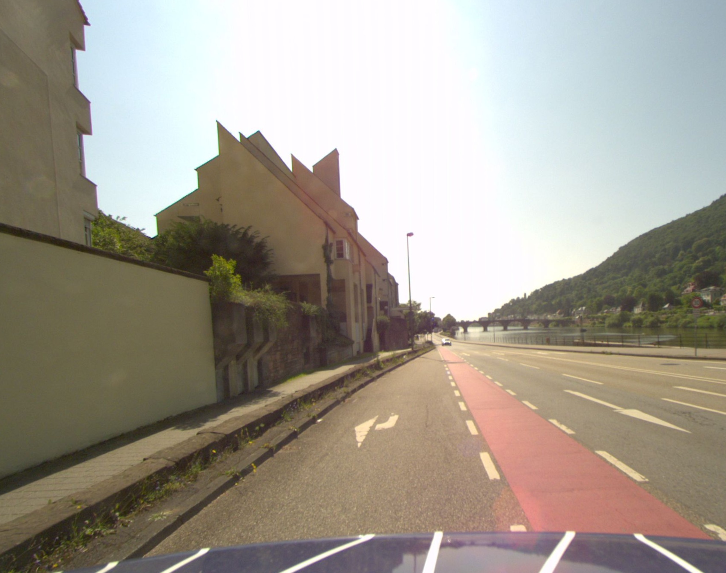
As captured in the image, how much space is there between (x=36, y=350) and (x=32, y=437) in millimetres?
1035

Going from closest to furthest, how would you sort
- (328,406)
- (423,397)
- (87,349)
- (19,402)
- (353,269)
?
(19,402)
(87,349)
(328,406)
(423,397)
(353,269)

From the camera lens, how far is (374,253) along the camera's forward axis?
67883mm

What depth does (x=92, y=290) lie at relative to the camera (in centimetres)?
663

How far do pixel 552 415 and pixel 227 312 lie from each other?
7.68 m

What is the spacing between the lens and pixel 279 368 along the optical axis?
1475 cm

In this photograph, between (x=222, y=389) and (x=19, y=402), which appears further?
(x=222, y=389)

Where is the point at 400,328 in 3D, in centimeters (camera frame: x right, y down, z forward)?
(486, 511, 4729)

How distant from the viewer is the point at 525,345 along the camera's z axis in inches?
1882

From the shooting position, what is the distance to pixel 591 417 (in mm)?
6708

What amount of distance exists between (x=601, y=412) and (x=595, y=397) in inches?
77.7

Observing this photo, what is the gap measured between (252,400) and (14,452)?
5.98m

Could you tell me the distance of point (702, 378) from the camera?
36.4 feet

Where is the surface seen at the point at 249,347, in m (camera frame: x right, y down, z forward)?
(-2.86, 1.66, 11.04)

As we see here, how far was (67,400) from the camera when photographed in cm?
588

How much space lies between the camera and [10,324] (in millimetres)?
5334

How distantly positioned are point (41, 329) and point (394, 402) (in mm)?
6658

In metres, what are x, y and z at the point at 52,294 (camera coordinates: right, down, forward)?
(-3.87, 0.17, 5.94)

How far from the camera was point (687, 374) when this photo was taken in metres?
12.2

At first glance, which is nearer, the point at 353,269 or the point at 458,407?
the point at 458,407

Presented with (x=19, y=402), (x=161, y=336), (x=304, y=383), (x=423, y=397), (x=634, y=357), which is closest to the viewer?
(x=19, y=402)

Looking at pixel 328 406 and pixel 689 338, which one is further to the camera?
pixel 689 338

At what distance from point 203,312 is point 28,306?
4.23 metres
